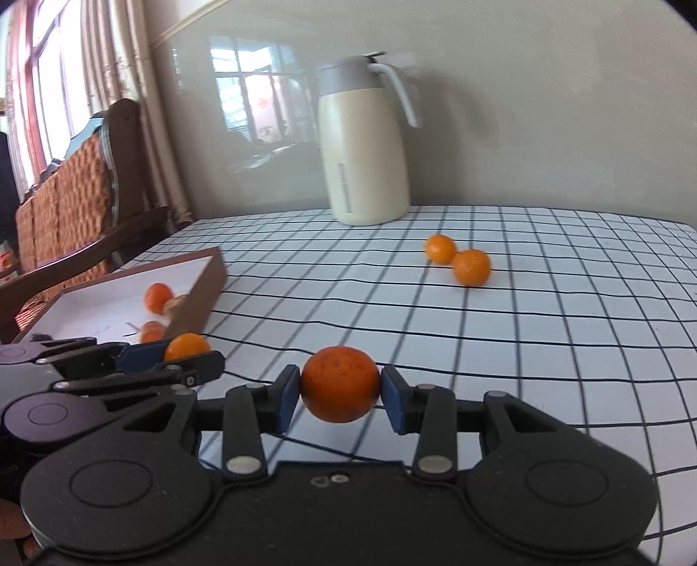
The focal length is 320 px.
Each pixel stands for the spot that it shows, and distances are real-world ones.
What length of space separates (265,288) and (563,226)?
1.409 feet

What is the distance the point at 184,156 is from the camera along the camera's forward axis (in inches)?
29.31

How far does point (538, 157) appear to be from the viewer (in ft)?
1.474

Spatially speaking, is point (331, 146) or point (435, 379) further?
point (331, 146)

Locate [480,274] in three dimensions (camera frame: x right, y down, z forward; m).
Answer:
(0.132, -0.018, 0.287)

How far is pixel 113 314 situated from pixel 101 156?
537 millimetres

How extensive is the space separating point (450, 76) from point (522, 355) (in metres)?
0.479

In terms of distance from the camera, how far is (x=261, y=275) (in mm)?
413

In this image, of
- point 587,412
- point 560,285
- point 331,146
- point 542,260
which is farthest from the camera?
point 331,146

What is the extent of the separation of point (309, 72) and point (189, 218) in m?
0.509

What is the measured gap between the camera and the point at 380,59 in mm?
468

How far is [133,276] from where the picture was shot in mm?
407

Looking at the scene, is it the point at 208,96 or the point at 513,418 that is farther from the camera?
the point at 208,96

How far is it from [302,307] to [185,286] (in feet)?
0.640

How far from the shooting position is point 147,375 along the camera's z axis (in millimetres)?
131

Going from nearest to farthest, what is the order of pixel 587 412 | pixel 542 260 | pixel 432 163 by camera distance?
pixel 587 412 < pixel 542 260 < pixel 432 163

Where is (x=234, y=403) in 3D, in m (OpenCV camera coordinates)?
(-0.029, 0.030, 0.082)

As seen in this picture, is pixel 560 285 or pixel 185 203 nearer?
pixel 560 285

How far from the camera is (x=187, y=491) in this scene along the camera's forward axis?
0.045 metres

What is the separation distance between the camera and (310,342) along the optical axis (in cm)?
27.3

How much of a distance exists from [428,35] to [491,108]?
16.9 centimetres

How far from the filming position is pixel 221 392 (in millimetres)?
235

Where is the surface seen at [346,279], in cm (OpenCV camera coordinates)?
(0.7, -1.7, 36.1)
